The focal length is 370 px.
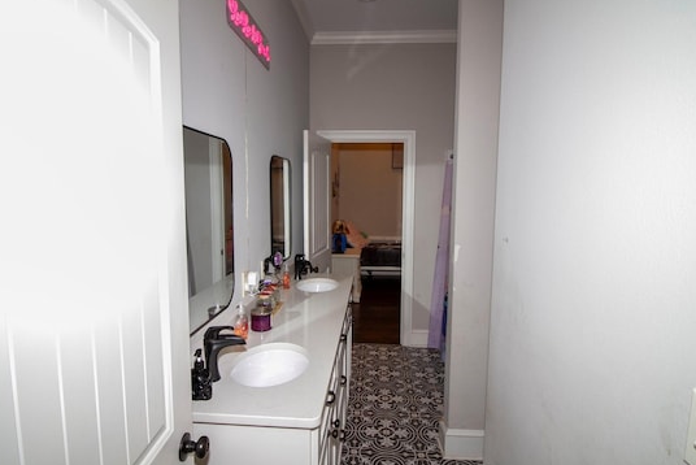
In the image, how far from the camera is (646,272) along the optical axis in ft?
2.04

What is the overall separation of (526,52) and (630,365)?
0.86 metres

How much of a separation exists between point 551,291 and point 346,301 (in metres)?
1.50

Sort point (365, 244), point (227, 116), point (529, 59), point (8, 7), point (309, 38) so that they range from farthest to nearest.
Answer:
1. point (365, 244)
2. point (309, 38)
3. point (227, 116)
4. point (529, 59)
5. point (8, 7)

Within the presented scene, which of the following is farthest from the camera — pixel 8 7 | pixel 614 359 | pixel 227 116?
pixel 227 116

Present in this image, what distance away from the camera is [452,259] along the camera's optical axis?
218 centimetres

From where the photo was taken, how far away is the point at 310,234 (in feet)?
10.8

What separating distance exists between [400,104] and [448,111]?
0.49 metres

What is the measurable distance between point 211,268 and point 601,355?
1.38m

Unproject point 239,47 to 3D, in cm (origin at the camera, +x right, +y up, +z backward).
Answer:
(-55, 94, -186)

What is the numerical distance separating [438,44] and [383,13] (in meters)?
0.71

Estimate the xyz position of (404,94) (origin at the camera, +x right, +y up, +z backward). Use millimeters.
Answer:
(575, 1401, -3696)

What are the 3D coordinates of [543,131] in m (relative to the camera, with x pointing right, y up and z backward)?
(0.51, 0.26, -0.95)

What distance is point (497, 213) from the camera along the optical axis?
4.15 ft

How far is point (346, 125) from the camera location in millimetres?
3782

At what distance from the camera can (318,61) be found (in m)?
3.73

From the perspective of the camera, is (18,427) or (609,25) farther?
(609,25)

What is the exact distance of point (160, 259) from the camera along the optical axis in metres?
0.83

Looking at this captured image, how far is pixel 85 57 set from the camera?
60cm

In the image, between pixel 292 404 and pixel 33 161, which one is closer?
pixel 33 161

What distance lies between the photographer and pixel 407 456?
2214 mm

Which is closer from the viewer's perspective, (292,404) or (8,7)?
(8,7)

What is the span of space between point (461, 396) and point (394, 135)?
2.51 meters
